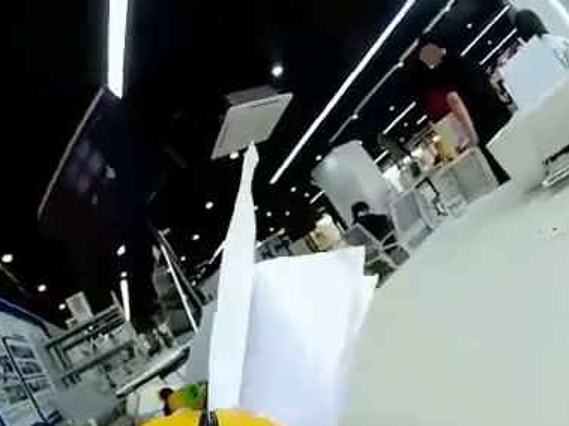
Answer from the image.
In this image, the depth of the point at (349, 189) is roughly 20 feet.
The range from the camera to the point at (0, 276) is 9 feet.
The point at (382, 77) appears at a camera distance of 16 feet.
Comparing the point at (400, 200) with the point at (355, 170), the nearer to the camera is the point at (400, 200).
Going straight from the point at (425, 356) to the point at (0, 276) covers 15 feet.
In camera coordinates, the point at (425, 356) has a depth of 1 foot.
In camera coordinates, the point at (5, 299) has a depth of 9 feet.
